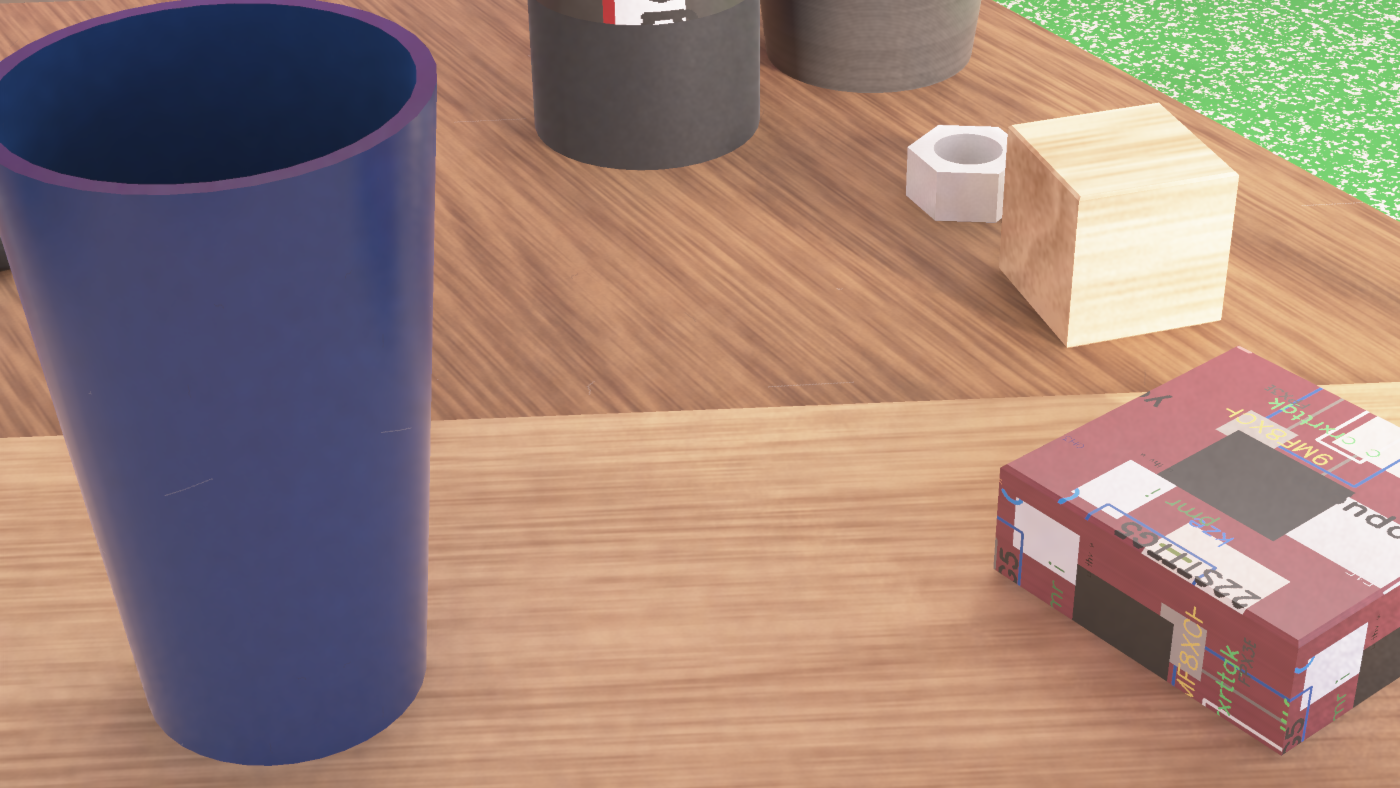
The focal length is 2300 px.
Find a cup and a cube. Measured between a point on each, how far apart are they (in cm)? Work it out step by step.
Cup: at (240, 349), depth ≈ 32.5 cm
Cube: at (1116, 223), depth ≈ 49.7 cm
Difference across the image ≈ 15.8 cm
Depth difference = 49.7 - 32.5 = 17.2 cm
Distance = √(difference across the image² + depth difference²) = √(15.8² + 17.2²) = 23.4 cm
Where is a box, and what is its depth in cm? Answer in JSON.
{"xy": [1223, 542], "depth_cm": 38.4}
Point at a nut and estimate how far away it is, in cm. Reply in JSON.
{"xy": [958, 173], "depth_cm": 55.5}
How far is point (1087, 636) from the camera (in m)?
0.401
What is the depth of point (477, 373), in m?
0.506
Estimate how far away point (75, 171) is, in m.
0.360
